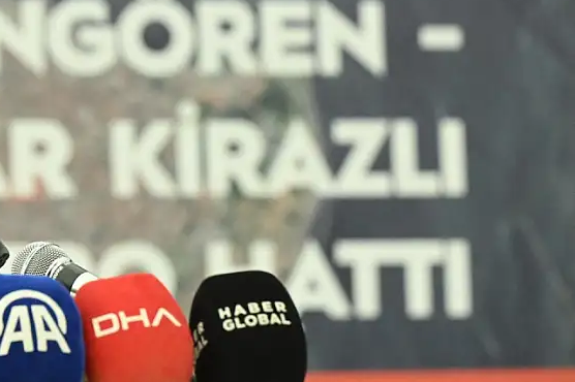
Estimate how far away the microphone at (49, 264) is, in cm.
398.6
